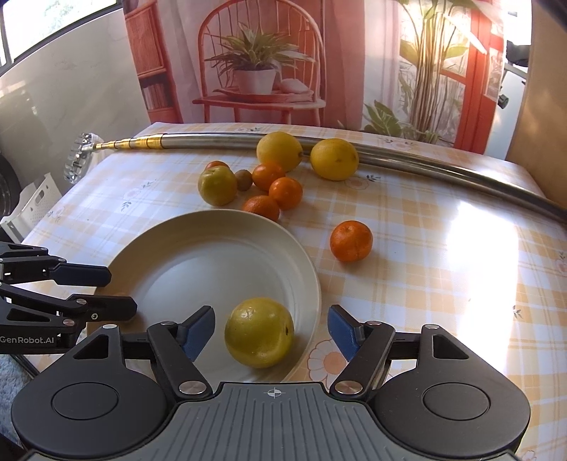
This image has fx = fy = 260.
Is the yellow-green fruit at (259, 332) less than 7.6 centimeters from the camera? Answer yes or no.
Answer:
No.
Depth to the surface at (375, 237), please. Answer in cm.
Answer:
25.6
What's the camera-distance offset of the surface at (414, 56) beyond the surface at (490, 327) in cm?
Answer:
29.8
Who is nearer to the camera, the surface at (393, 272) or the surface at (252, 41)?
Answer:
surface at (393, 272)
If I'm looking through this camera, how far away is the surface at (448, 109) in cm?
Answer:
51.5
